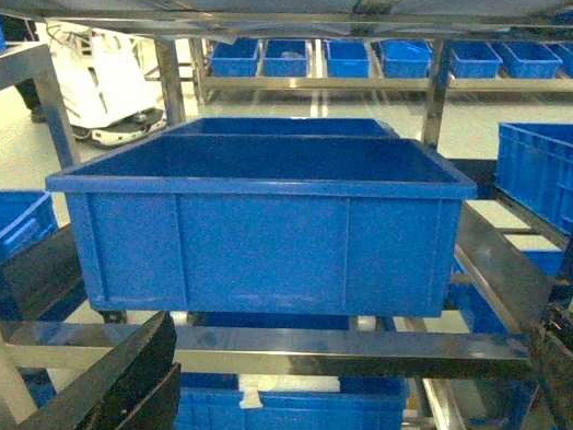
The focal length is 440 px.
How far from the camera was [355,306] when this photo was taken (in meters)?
0.52

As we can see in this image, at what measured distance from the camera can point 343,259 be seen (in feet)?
1.64

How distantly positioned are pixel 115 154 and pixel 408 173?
0.46 meters

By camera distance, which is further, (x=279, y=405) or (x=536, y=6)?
(x=279, y=405)

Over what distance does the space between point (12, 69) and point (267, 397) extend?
83.3 centimetres

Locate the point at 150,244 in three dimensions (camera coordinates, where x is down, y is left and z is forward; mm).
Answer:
(34, 155, 517)

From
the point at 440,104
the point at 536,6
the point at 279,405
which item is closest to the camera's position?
the point at 536,6

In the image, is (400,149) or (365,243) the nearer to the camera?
(365,243)

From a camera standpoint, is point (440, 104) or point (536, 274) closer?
point (536, 274)

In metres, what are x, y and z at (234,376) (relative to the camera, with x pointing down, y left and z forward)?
(0.278, 0.089, 0.765)

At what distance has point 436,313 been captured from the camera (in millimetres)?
517

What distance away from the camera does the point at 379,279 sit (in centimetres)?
50.6

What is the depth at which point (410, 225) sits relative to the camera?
0.48 m

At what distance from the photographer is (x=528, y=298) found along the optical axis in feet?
1.79

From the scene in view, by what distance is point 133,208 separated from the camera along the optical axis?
1.648 feet

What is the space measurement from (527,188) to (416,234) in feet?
1.99

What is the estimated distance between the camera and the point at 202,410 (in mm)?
757

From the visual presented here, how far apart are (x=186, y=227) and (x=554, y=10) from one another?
1.579 ft

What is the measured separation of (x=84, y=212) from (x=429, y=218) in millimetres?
381

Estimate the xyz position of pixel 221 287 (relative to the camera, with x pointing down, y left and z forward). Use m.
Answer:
(0.086, 0.077, 0.533)

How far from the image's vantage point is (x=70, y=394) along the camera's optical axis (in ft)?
0.25

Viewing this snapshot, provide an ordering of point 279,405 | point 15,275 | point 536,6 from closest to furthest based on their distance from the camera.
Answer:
point 536,6 < point 15,275 < point 279,405

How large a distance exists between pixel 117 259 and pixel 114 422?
48.4cm
